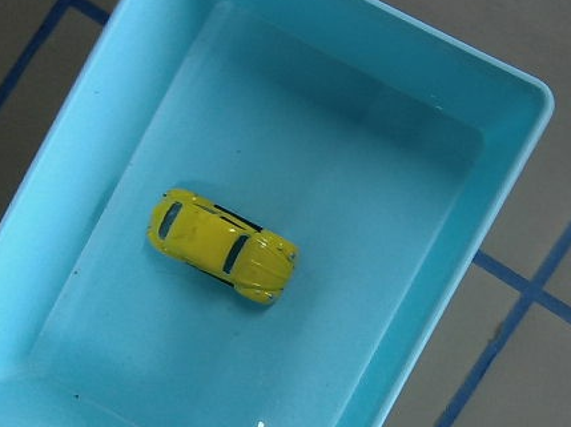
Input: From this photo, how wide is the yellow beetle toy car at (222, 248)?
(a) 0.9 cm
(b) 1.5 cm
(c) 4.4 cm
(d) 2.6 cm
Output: c
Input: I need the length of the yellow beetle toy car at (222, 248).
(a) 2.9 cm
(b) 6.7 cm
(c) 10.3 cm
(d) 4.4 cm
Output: c
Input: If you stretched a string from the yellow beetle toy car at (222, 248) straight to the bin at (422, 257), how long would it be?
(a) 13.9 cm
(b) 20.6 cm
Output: a
